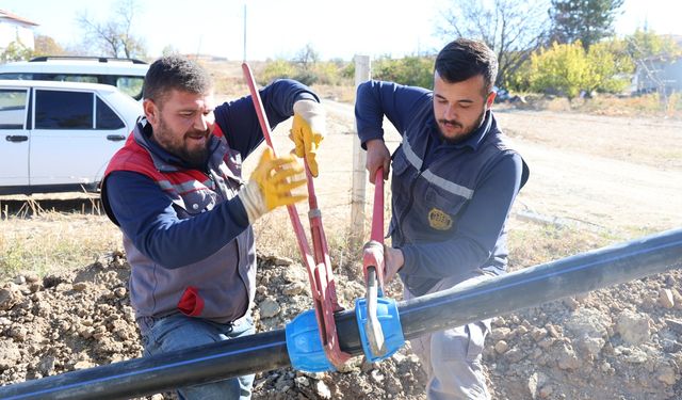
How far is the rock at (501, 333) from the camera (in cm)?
361.7
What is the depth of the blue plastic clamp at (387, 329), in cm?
156.6
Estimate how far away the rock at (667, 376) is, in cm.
342.4
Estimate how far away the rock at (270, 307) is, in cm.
378.7
